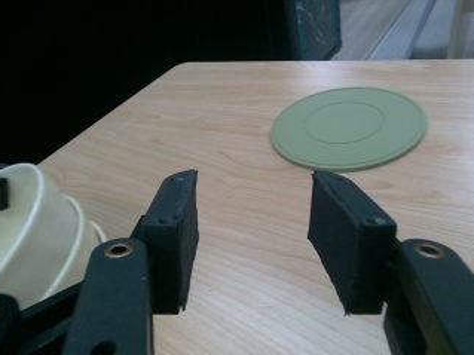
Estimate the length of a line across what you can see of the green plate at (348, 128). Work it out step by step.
True size: about 15.6 cm
Edges: (270, 134), (426, 124)
Apparent size = sqrt((426 - 270)^2 + (134 - 124)^2) = 156 px
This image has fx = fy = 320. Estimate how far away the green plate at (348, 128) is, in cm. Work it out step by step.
Depth = focal length * true size / apparent size = 320 * 15.6 / 156 = 32.0 cm
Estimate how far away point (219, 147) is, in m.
0.389
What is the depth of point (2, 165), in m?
0.233
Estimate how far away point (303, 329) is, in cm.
20.4
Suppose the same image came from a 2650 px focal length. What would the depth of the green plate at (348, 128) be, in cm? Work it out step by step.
Depth = focal length * true size / apparent size = 2650 * 15.6 / 156 = 265.0 cm
